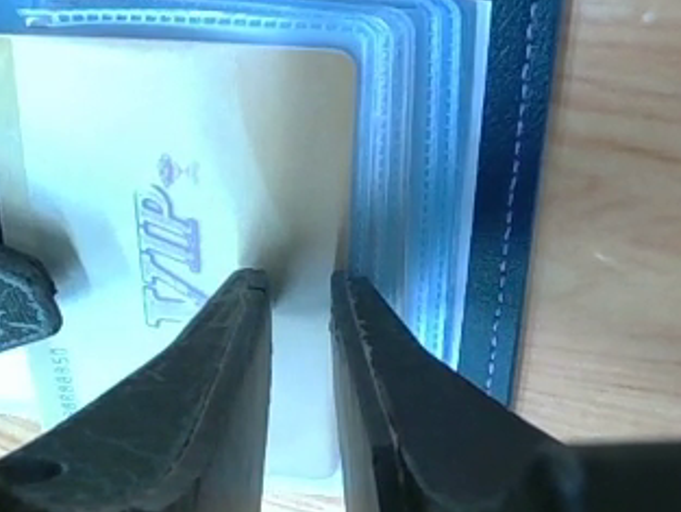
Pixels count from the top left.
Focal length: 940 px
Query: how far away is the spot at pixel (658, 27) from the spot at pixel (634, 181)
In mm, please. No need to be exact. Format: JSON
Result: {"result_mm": 23}
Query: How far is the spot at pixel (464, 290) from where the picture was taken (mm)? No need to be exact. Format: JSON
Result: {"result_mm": 149}
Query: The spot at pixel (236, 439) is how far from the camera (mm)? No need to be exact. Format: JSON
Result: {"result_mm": 100}
